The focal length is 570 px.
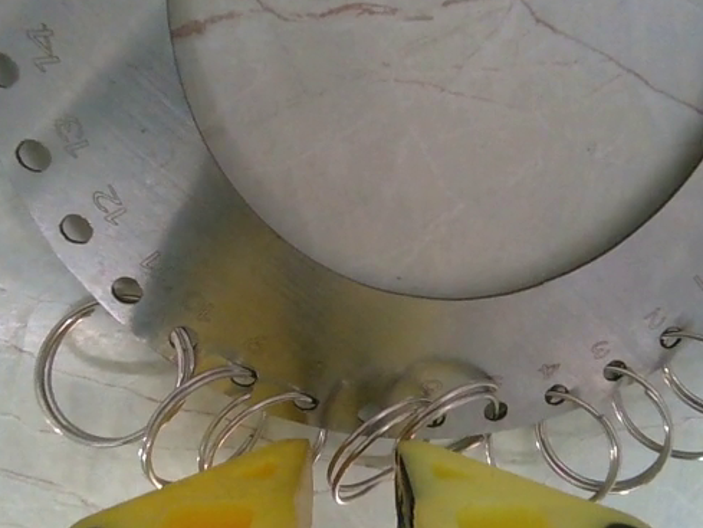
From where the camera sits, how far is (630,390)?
0.358ft

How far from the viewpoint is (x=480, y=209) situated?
0.302 ft

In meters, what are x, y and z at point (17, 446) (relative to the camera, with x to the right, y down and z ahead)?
(-0.057, 0.031, 0.095)

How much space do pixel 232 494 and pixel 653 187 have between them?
0.082m

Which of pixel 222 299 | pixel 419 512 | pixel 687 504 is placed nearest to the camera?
pixel 419 512

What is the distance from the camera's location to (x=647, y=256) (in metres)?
0.099

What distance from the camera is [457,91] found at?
0.085m

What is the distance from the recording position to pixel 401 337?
0.317 feet

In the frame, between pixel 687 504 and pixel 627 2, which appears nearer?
pixel 627 2

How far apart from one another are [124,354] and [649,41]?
97 millimetres

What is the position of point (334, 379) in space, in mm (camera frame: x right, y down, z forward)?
(-3, 20, 97)

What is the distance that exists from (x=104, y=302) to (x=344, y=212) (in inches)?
1.59

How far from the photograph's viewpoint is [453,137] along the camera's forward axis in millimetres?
87

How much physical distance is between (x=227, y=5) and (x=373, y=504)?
91mm

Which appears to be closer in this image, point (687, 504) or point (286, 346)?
point (286, 346)

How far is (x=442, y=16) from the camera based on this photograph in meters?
0.081

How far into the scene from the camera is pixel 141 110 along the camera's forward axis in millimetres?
80

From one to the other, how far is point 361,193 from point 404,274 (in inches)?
0.62

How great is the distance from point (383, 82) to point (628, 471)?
92mm

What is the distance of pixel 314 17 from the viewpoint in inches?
3.10

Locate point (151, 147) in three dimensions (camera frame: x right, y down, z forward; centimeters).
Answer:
(-2.9, -1.7, 8.1)

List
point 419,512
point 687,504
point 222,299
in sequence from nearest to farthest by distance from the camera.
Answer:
point 419,512 → point 222,299 → point 687,504

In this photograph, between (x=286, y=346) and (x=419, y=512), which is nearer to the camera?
(x=419, y=512)
